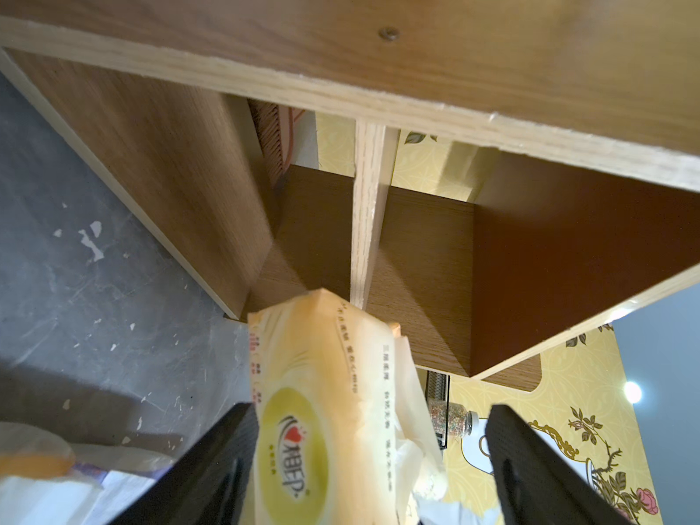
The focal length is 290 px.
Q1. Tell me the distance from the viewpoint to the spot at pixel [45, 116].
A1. 14.7 centimetres

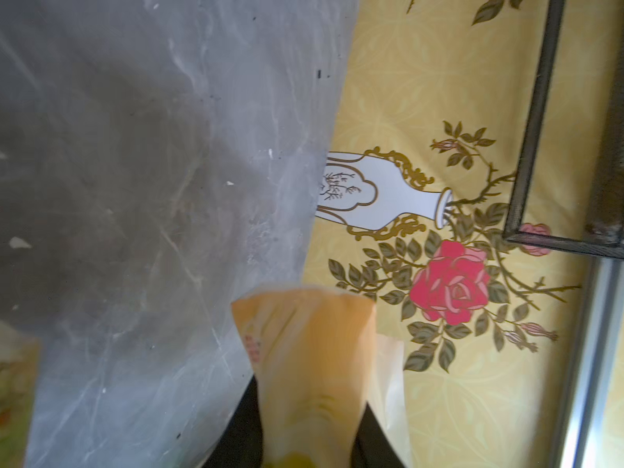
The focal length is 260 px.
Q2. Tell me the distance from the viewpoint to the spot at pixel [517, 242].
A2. 39.9 centimetres

